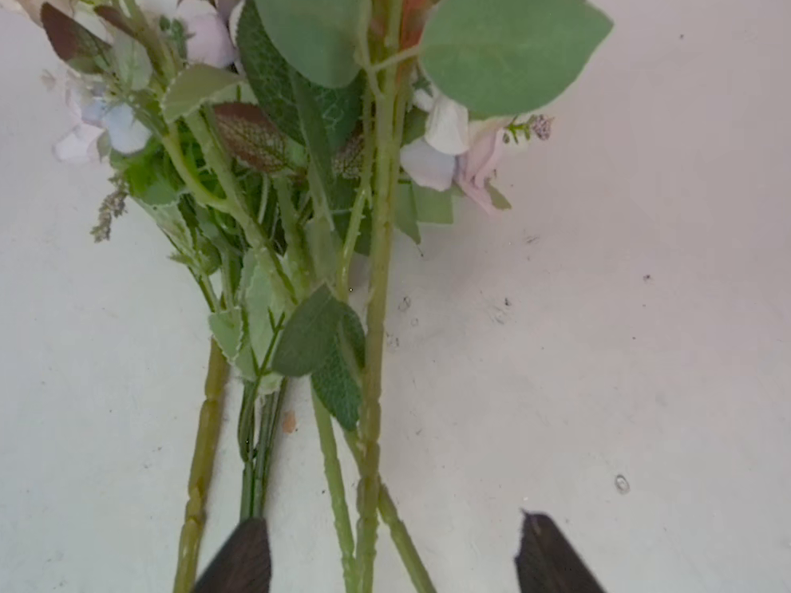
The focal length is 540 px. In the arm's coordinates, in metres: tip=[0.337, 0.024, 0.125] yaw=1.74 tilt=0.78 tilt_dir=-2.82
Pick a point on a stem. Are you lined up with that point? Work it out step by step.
Stem: pixel (204, 449)
Where the gripper would land if it went straight down: (436, 477)
Offset right in the picture ≈ -0.090 m
Offset up in the picture ≈ 0.009 m
Picture right, in the arm's axes = (cos(yaw), sin(yaw)) = (cos(1.74), sin(1.74)) = (-0.168, 0.986)
Picture up, in the arm's axes = (-sin(yaw), cos(yaw)) = (-0.986, -0.168)
Move = offset right × picture right + offset up × picture up = -0.090 × (-0.168, 0.986) + 0.009 × (-0.986, -0.168) = (0.006, -0.090) m
Goal = tip + move = (0.337, 0.024) + (0.006, -0.090) = (0.343, -0.066) m
Length of the move = √(0.006² + (-0.090)²) = 0.090 m
Lined up (within 0.02 m)? 0.090 ≥ 0.02, so no
